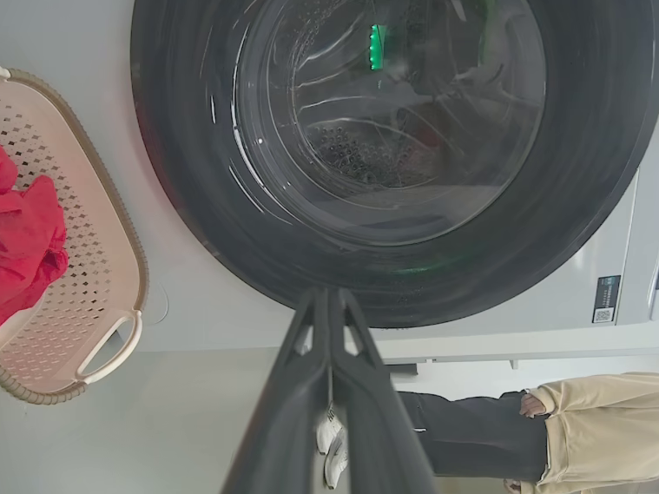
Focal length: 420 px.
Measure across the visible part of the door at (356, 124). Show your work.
Actual size ≈ 48.8 cm
Edge pixels: (140, 124), (655, 124)
Size in pixels = 655 - 140 = 515 px
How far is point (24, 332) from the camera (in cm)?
52.4
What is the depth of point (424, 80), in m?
0.445
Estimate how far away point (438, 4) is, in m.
0.413
